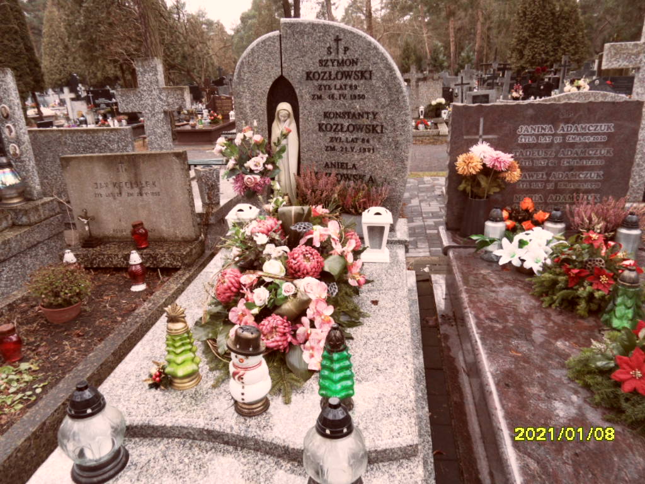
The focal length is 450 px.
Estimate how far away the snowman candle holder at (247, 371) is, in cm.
118.9
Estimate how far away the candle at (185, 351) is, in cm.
129.9
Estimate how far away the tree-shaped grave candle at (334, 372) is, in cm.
134.0
